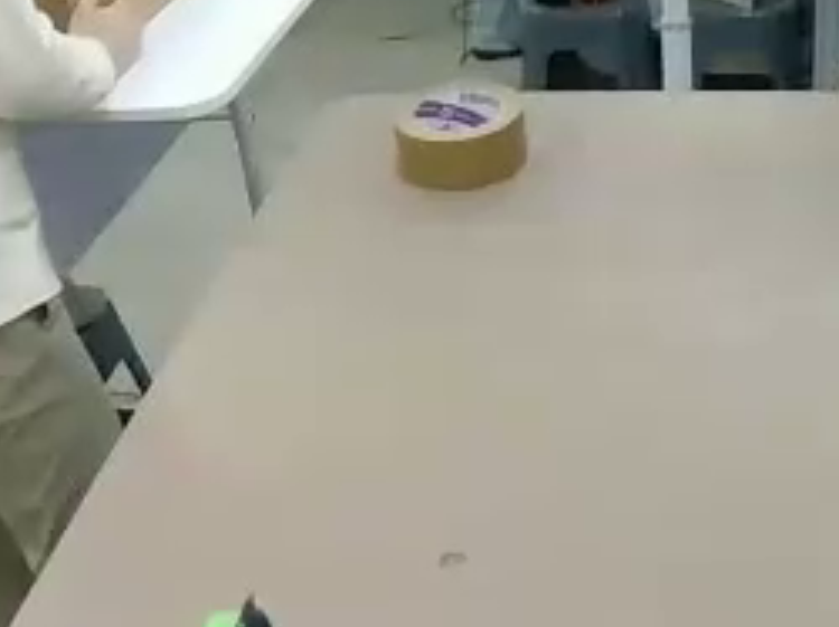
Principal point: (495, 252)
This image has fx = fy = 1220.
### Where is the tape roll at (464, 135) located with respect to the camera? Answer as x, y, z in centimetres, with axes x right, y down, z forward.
-1.9, -9.1, 97.3

